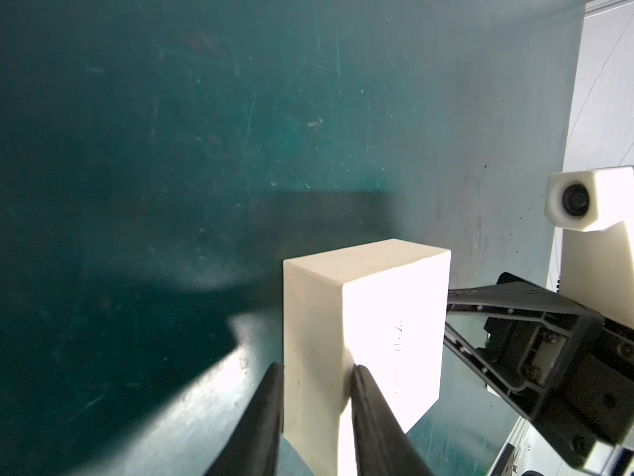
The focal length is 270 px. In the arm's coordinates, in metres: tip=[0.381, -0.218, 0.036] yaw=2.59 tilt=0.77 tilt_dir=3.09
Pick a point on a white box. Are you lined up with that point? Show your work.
White box: at (365, 296)
Going straight down, the gripper lands at: (318, 380)
Offset right in the image ≈ 0.015 m
Offset up in the image ≈ 0.028 m
Image right, in the arm's axes = (cos(yaw), sin(yaw)) = (cos(2.59), sin(2.59)) = (-0.852, 0.524)
Image up, in the arm's axes = (-sin(yaw), cos(yaw)) = (-0.524, -0.852)
Move = offset right × image right + offset up × image up = 0.015 × (-0.852, 0.524) + 0.028 × (-0.524, -0.852) = (-0.027, -0.016) m
Target = tip + move = (0.381, -0.218) + (-0.027, -0.016) = (0.354, -0.234) m
Distance to move = √((-0.027)² + (-0.016)²) = 0.031 m
Lined up (within 0.02 m)? 0.031 ≥ 0.02, so no
